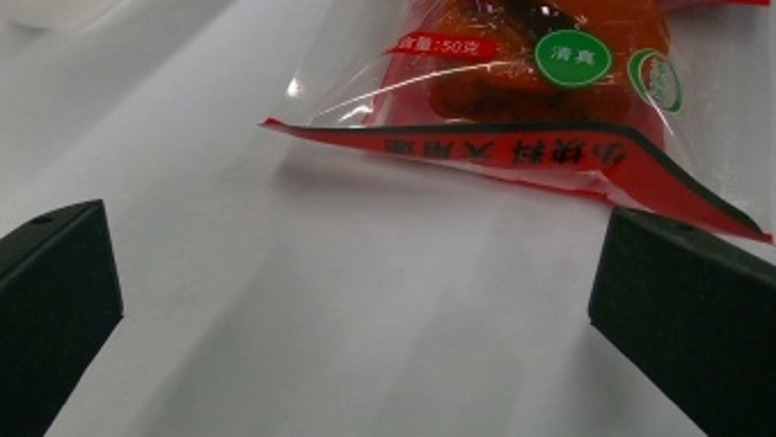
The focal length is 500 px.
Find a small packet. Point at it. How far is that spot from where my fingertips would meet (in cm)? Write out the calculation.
Where the fingertips would meet: at (364, 242), depth ~ 11.2 cm
Small packet: at (543, 67), depth ~ 11.8 cm
Ahead = object depth - fingertip depth = 11.8 - 11.2 = 0.6 cm
Right of the fingertips ~ 4.3 cm
Down from the fingertips ~ -4.2 cm
Straight-line distance = sqrt(ahead**2 + right**2 + down**2) = sqrt(0.6**2 + 4.3**2 + (-4.2)**2) = 6.0 cm
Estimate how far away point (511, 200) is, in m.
0.131
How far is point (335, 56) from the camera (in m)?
0.159
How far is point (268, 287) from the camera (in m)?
0.127
